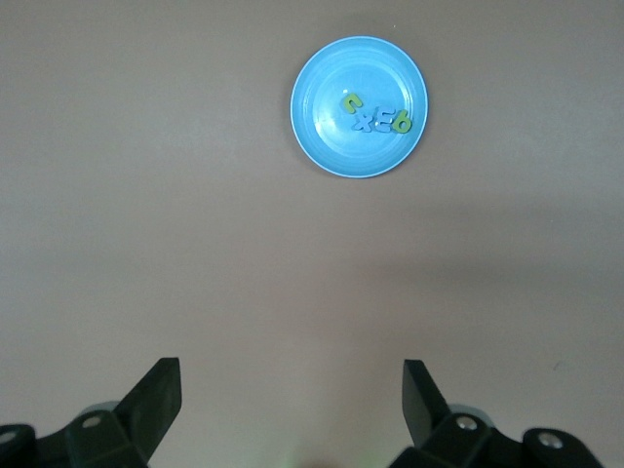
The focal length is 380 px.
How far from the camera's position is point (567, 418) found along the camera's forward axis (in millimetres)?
640

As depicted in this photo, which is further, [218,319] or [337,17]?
[218,319]

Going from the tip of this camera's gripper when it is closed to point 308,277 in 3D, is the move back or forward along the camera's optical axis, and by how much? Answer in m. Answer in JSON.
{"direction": "forward", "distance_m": 0.465}

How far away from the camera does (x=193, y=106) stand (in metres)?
0.59

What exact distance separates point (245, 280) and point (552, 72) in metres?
0.57

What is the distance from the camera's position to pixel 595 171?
56.4 centimetres

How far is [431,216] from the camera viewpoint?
0.59m

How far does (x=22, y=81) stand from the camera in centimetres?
60.5

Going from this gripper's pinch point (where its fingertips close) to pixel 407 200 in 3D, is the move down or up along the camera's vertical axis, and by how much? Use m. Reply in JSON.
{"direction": "up", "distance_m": 0.122}

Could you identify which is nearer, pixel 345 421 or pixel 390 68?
pixel 390 68

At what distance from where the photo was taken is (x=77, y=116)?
1.997 ft

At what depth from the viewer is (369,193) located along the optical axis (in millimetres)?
596

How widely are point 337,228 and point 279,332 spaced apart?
0.683ft

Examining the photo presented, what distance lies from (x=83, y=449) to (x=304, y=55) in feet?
1.89

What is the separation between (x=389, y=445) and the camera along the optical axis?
0.68 meters

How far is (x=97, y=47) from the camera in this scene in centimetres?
58.6

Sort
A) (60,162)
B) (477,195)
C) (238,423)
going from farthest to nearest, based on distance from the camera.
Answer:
1. (238,423)
2. (60,162)
3. (477,195)

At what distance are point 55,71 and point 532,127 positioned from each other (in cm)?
74.8

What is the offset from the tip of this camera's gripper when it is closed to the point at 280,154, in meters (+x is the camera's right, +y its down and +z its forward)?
(-0.044, -0.194, 0.432)

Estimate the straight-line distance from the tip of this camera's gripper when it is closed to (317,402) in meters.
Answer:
0.56

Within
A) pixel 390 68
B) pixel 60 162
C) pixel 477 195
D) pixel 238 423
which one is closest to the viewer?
pixel 390 68

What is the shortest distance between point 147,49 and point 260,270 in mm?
390

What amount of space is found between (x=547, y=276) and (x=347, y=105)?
41.5 centimetres

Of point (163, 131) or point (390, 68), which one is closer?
point (390, 68)

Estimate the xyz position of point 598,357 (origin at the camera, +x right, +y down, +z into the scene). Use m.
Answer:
(0.466, 0.196, 0.617)

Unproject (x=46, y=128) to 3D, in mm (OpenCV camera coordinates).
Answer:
(-442, -181, 616)

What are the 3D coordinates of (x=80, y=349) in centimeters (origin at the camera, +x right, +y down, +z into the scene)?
(-43.1, 20.5, 68.8)
